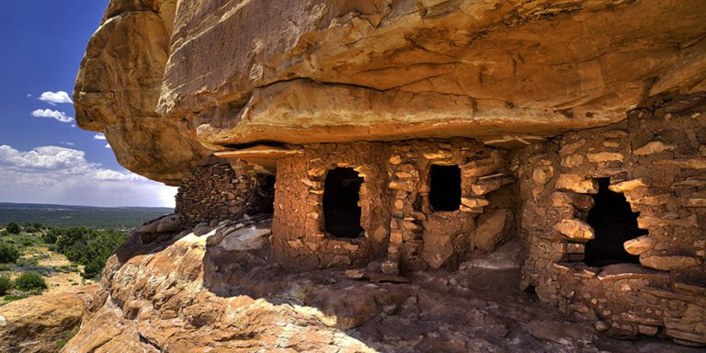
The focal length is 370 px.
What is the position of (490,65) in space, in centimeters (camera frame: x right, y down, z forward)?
(124, -100, 338)

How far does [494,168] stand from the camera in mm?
4965

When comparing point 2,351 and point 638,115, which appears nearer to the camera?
point 638,115

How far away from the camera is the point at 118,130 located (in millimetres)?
9883

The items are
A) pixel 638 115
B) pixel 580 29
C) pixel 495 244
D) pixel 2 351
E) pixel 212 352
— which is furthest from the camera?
pixel 2 351

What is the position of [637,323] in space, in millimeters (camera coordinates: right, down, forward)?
(2434, 1254, 3205)

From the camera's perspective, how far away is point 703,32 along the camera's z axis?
2715mm

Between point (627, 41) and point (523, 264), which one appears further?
point (523, 264)

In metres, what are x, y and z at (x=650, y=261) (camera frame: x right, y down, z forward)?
(2.54, 0.73, 3.20)

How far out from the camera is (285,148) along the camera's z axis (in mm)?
5488

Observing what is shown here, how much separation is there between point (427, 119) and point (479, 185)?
1.30 metres

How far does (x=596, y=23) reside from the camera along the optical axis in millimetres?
2729

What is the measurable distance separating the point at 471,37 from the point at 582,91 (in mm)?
1241

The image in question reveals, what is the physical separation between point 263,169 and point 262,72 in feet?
12.6

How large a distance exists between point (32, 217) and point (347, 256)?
81870mm

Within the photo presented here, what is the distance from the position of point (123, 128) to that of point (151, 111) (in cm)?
108

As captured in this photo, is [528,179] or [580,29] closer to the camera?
[580,29]

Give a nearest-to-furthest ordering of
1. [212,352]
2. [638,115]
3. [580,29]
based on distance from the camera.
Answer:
[580,29] → [638,115] → [212,352]

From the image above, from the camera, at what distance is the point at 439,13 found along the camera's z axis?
2.77m

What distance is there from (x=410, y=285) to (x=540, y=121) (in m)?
2.32

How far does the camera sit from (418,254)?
5008 mm

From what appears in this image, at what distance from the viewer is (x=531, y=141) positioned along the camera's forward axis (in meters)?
4.53

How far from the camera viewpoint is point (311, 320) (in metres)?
3.99
